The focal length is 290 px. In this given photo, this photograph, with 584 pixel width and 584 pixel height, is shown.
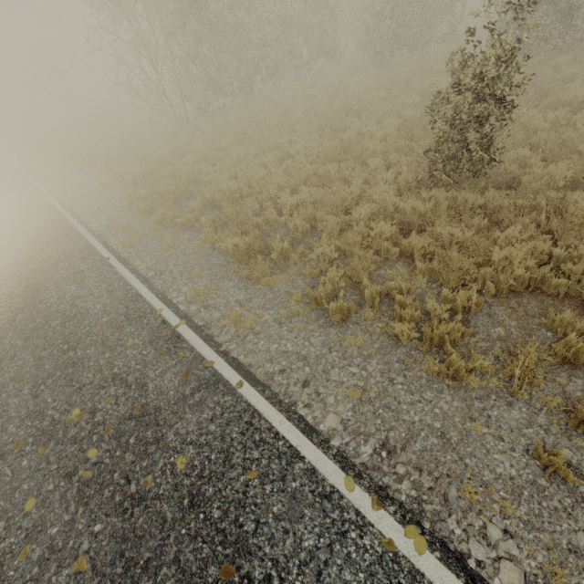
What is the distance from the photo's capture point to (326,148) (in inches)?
351

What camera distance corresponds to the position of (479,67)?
473 centimetres

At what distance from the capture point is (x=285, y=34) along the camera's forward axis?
17.2m

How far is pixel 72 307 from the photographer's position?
6.29 meters

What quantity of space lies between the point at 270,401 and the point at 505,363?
3.03 metres

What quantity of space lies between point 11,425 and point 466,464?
6.24 meters

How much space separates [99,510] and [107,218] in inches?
363

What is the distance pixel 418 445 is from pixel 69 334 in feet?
20.6

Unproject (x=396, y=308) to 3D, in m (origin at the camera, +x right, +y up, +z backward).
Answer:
(1.58, -0.26, -4.43)

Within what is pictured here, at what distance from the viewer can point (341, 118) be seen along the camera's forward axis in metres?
11.5

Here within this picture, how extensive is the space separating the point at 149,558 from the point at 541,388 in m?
4.73

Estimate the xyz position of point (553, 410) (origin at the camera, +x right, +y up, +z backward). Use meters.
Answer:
(2.98, -1.35, -3.33)

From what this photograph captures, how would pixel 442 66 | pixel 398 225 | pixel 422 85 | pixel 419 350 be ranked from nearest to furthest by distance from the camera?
pixel 419 350 < pixel 398 225 < pixel 422 85 < pixel 442 66

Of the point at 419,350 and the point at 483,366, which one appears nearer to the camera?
the point at 483,366

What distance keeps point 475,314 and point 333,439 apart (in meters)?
2.83

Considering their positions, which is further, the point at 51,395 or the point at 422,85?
the point at 422,85

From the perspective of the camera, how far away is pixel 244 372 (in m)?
4.41

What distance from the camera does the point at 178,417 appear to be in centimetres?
400

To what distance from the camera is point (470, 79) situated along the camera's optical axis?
16.9ft

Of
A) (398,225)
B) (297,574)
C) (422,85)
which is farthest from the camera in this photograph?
(422,85)

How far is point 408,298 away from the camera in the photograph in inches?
178

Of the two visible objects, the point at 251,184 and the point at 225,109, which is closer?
the point at 251,184

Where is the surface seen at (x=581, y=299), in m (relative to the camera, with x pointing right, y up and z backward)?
(4.37, -0.12, -4.41)
